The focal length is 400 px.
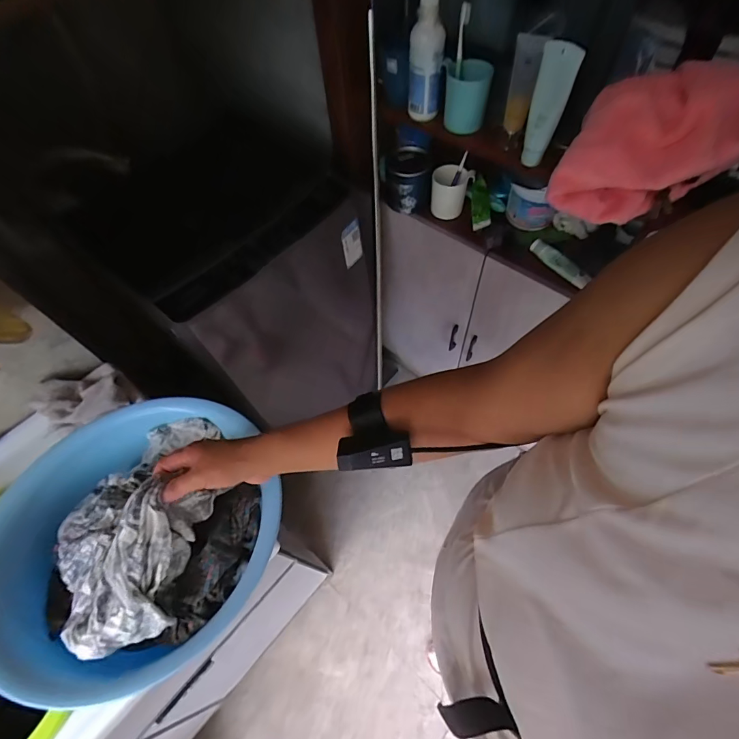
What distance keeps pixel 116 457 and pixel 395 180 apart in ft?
2.572

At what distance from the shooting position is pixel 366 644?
1.182m

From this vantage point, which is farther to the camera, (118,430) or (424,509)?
(424,509)

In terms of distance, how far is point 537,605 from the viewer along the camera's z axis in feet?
0.930

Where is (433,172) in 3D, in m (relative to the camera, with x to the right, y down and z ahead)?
(0.148, -0.457, 0.918)

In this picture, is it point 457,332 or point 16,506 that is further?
point 457,332

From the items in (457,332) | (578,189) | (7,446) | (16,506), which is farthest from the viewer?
(457,332)

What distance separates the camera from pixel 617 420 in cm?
22.2

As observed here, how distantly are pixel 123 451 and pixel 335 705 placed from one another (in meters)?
1.005

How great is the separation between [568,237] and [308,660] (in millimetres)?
1357

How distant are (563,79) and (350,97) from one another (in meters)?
0.418

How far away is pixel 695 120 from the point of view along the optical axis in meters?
0.547

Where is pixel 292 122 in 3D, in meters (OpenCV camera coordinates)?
(-0.187, -0.604, 0.968)

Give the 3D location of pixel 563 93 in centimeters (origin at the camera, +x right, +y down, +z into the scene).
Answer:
(30.8, -43.8, 62.5)

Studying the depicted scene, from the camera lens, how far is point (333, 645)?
3.901 ft

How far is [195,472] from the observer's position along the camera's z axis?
0.423 metres

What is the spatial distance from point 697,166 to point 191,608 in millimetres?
929

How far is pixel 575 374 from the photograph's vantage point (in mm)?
257

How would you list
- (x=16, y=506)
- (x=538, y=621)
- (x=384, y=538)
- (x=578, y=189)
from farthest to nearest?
(x=384, y=538), (x=578, y=189), (x=16, y=506), (x=538, y=621)

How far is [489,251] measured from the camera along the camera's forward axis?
0.865 m

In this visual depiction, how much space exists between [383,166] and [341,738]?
1.491m

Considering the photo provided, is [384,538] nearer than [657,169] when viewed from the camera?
No

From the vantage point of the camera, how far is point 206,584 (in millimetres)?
500
